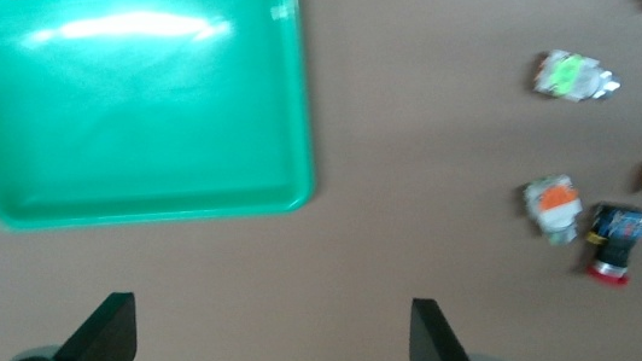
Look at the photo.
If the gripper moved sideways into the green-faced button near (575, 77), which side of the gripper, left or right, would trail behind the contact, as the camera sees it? left
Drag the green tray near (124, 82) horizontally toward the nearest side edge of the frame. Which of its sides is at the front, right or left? left
